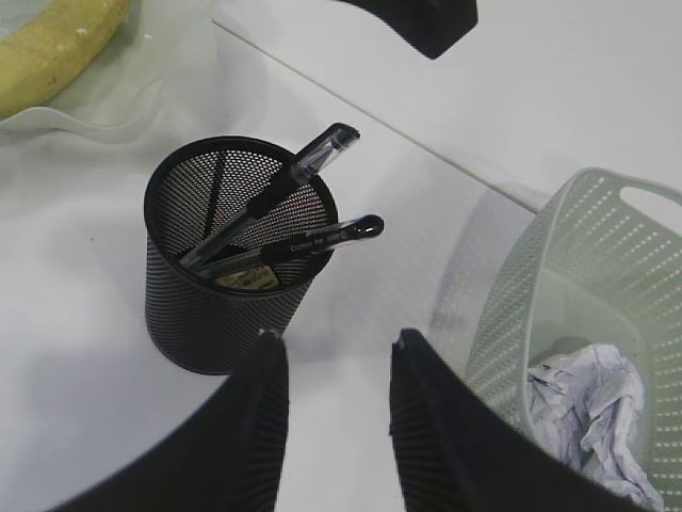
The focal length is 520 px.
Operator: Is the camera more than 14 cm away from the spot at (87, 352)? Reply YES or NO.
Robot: YES.
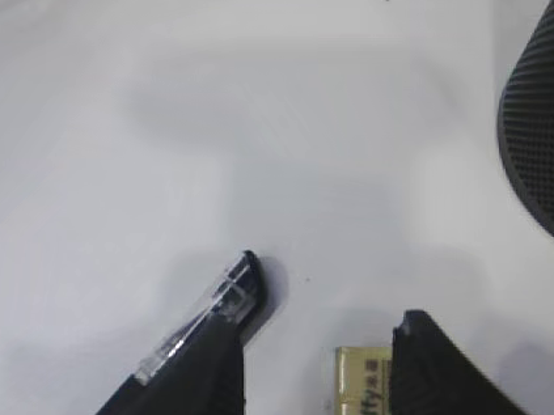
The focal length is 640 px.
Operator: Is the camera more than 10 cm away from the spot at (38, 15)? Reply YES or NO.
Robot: YES.
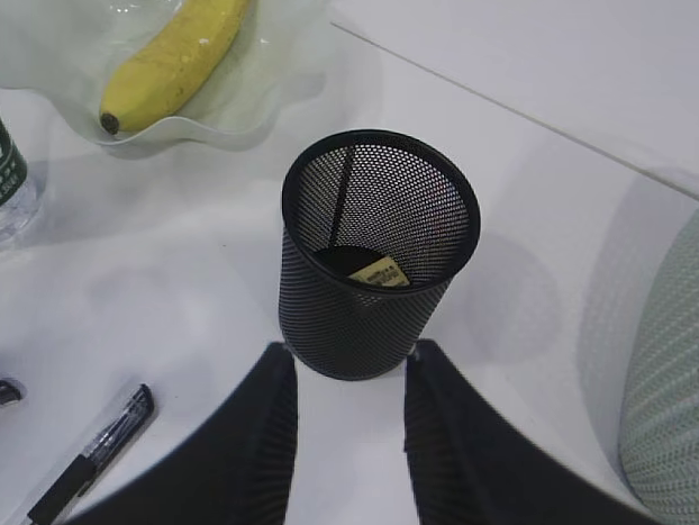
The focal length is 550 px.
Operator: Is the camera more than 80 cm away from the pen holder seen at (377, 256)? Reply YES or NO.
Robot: NO.
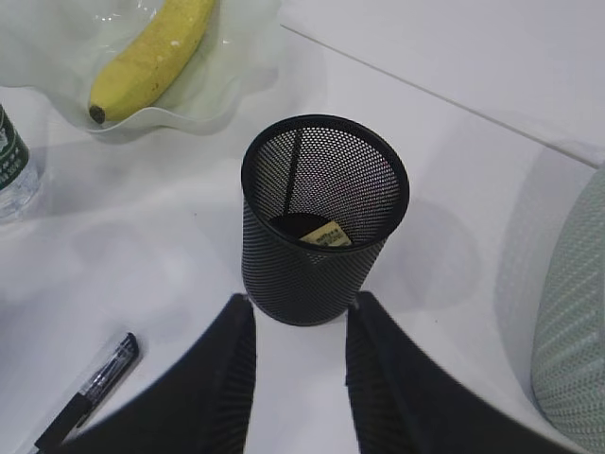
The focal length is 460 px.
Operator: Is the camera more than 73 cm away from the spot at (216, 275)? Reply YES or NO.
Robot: NO.
